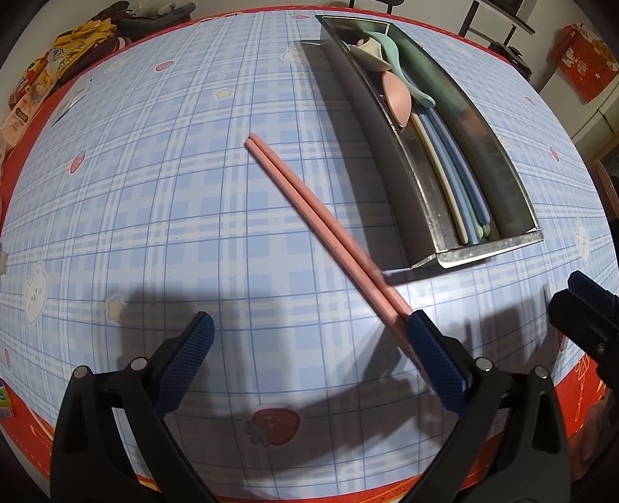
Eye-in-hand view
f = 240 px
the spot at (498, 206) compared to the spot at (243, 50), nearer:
The spot at (498, 206).
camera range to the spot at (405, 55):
17.7 centimeters.
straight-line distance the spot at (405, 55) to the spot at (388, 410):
31.0 centimeters.
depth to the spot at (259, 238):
12.9 centimeters.
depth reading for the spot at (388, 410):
10.4 centimeters.
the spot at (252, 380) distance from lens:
10.7 centimeters.
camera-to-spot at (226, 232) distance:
12.9 centimeters.
